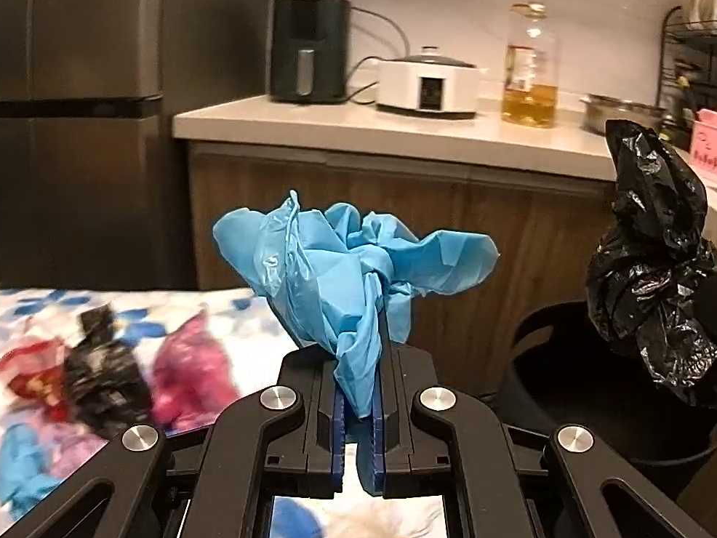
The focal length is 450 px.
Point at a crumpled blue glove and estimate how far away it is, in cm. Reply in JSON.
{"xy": [349, 272], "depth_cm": 10.5}
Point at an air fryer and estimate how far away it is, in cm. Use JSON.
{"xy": [307, 51], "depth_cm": 110.9}
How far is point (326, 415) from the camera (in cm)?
7.6
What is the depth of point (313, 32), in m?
1.143
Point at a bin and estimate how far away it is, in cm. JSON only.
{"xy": [567, 366], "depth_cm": 42.1}
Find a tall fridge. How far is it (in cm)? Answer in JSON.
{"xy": [101, 33], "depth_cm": 75.4}
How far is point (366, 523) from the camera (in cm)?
24.9
